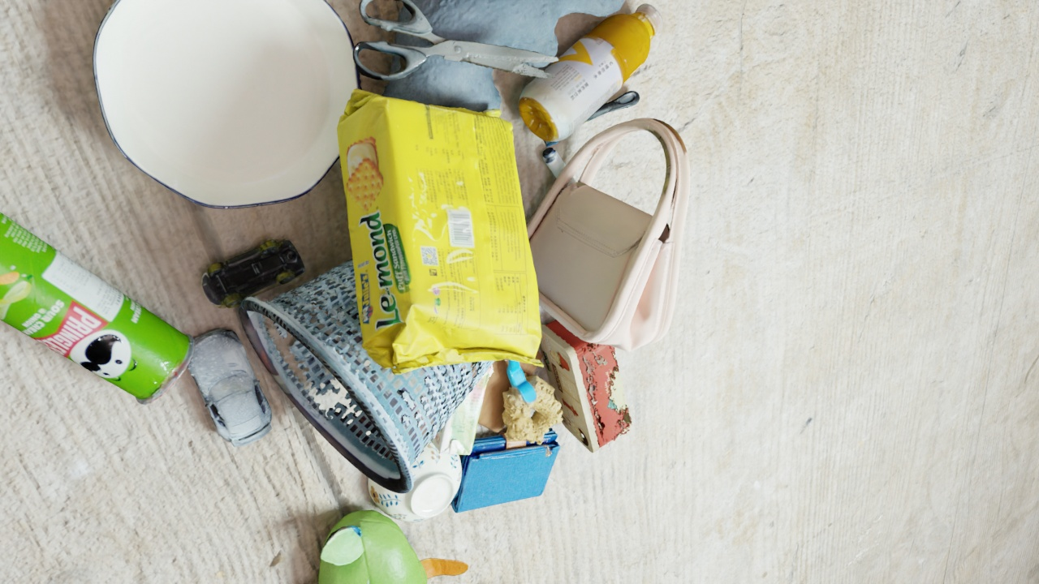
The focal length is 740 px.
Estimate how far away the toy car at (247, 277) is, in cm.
69.1
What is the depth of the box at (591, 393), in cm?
93.5
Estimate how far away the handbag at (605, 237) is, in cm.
79.3
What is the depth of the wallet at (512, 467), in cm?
94.9
